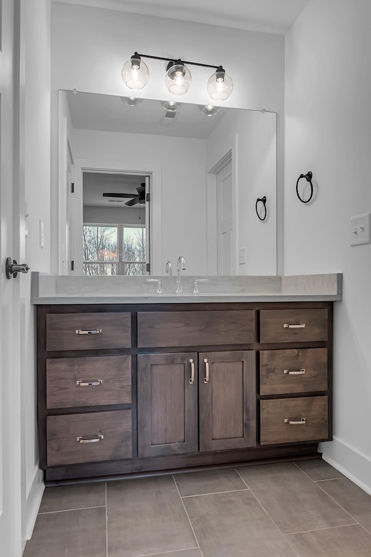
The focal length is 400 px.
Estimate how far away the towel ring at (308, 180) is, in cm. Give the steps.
Endpoints: (303, 173), (305, 204)
Actual size ≈ 17.3 cm
Size in the image = sqrt((305 - 303)^2 + (204 - 173)^2) = 31 px
Distance from the camera = focal length * actual size / size in the image = 400 * 17.3 / 31 = 223.2 cm
